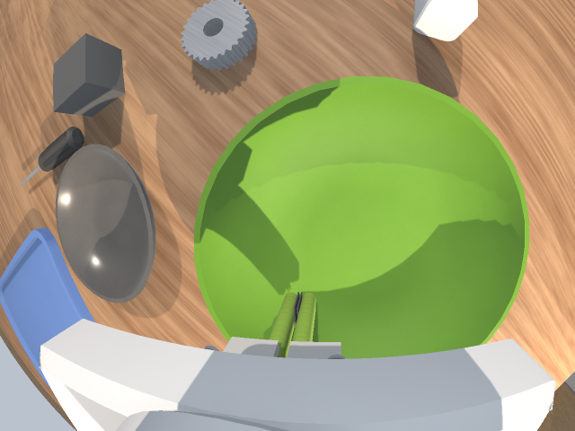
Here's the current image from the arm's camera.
(1) Is point (495, 51) in excess of 20 cm from the lens? Answer yes or no.
Solution: No
(2) For this photo, is the gear located at (225, 41) or the bowl located at (105, 224) closer to the camera?
Solution: The nearer one is the gear.
(3) how much deeper in the frame is the tray located at (39, 294) than the screwdriver located at (58, 151)
In cm, please. A rough figure will do.
Solution: 6 cm behind.
